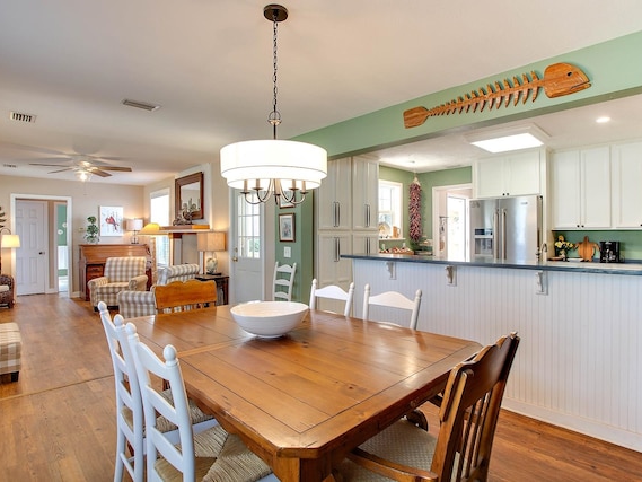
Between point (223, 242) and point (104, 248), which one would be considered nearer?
point (223, 242)

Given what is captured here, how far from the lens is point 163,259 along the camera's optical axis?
7.93 metres

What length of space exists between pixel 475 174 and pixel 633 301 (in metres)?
3.47

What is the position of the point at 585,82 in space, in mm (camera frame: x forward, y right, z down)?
(2250, 1633, -976)

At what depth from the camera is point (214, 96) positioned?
321 centimetres

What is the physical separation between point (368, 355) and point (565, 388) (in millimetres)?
1689

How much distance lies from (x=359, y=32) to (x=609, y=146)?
3.97 m

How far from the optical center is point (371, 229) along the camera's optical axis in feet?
17.3

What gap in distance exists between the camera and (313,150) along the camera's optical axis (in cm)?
196

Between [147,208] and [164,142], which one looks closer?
[164,142]

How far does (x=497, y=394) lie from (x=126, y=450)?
207 cm

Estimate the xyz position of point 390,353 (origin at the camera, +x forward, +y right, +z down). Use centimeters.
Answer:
(166, 31, 50)

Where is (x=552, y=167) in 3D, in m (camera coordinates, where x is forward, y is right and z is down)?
(4.85, 3.07, -0.97)

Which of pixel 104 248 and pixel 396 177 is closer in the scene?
pixel 396 177

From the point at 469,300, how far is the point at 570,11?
1944 mm

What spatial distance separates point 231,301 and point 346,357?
4.54 m

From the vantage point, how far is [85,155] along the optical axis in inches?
219

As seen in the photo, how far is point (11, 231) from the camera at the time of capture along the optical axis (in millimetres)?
7482

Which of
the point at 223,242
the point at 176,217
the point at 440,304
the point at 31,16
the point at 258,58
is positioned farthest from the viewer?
the point at 176,217

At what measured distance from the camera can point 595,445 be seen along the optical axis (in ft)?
7.23

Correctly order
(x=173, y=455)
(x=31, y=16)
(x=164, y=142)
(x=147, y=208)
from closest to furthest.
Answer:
(x=173, y=455), (x=31, y=16), (x=164, y=142), (x=147, y=208)

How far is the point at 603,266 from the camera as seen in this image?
91.1 inches

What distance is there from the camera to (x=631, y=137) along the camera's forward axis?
420cm
